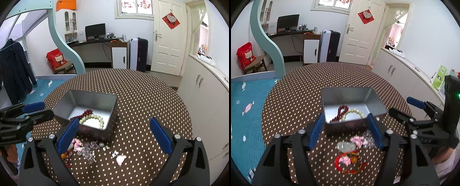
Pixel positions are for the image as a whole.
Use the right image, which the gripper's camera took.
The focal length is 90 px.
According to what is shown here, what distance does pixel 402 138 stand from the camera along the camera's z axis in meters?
0.064

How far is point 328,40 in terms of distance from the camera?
1421 millimetres

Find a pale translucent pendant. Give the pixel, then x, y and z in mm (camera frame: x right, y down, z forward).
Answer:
[345, 145], at (0, 116, 164)

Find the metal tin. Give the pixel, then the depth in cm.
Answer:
[343, 126], 16.1 cm

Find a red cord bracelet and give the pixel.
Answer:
(349,160)

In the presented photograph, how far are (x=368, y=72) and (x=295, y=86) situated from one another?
38.2 centimetres

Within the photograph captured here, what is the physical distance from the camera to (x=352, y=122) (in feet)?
0.513

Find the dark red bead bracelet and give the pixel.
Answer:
(340, 112)

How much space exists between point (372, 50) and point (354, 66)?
82.22 inches

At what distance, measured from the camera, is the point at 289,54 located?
170.5 centimetres

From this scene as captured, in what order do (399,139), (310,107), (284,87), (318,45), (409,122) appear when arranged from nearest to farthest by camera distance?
(399,139)
(409,122)
(310,107)
(284,87)
(318,45)

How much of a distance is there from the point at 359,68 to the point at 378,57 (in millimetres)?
985

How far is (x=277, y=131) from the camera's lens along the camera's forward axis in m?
0.147

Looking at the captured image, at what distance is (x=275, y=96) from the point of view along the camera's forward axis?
21.8 cm

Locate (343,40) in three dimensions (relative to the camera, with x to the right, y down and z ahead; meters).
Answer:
(-0.058, -1.243, 1.865)

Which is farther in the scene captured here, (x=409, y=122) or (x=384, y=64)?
(x=384, y=64)

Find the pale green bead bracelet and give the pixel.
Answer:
[354, 112]

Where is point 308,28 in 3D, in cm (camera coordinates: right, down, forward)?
(-81.6, -139.8, 141.5)

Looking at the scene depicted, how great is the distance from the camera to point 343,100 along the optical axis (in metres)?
0.251

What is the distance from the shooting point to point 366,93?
0.256 meters

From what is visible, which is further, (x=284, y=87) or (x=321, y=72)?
(x=321, y=72)

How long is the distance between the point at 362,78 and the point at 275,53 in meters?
0.678
